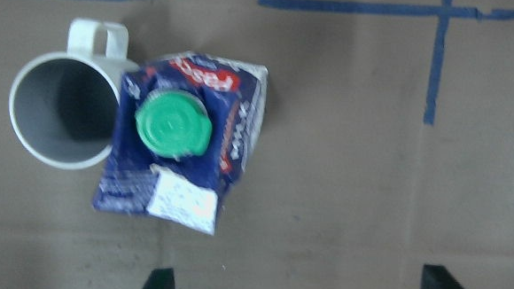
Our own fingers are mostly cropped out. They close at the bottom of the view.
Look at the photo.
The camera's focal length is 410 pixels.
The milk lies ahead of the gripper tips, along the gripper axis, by 7.2 centimetres.
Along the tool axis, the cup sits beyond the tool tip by 18.8 centimetres.
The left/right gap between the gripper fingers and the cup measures 18.4 centimetres left.
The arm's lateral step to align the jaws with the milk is 5.7 centimetres left.
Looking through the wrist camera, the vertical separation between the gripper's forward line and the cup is 5.7 centimetres up.
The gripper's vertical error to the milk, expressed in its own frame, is 4.7 centimetres up.
